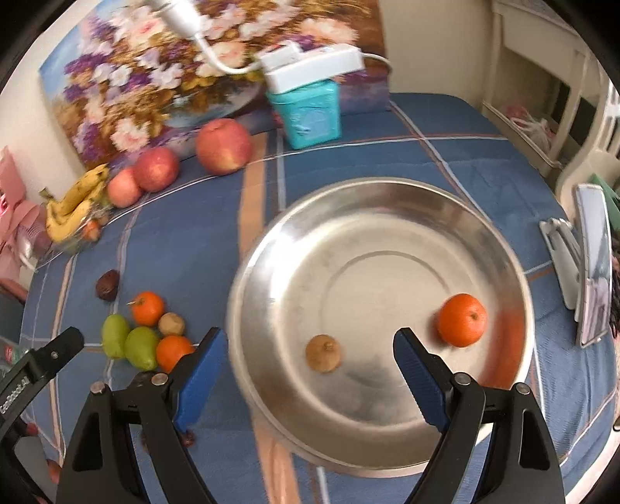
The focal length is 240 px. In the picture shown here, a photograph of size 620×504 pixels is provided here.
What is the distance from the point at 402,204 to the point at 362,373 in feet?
0.476

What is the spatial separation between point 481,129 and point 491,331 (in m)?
0.330

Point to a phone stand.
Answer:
(564, 263)

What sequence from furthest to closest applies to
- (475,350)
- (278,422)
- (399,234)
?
1. (399,234)
2. (475,350)
3. (278,422)

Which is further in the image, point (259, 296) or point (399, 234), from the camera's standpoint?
point (399, 234)

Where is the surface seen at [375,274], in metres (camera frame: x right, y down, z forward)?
(0.054, 0.007, 0.188)

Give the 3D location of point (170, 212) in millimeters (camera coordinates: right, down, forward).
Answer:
(-179, -69, 265)

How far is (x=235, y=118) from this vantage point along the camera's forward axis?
296mm

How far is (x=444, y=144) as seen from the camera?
0.250 meters

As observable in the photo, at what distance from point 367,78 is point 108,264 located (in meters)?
0.465

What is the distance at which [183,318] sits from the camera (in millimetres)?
196

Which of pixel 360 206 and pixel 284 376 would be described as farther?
pixel 360 206

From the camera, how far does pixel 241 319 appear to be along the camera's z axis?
15.9 centimetres

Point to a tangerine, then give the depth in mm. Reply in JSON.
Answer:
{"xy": [461, 324], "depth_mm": 129}

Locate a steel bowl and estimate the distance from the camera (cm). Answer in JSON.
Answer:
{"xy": [500, 247], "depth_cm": 14.6}

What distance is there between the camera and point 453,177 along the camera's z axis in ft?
0.722

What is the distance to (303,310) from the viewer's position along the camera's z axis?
183 mm

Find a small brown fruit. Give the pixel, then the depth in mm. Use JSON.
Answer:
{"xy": [171, 324], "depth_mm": 178}

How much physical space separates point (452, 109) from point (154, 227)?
50.9cm

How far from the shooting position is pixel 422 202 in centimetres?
18.8

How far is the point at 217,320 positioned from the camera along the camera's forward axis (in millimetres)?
190
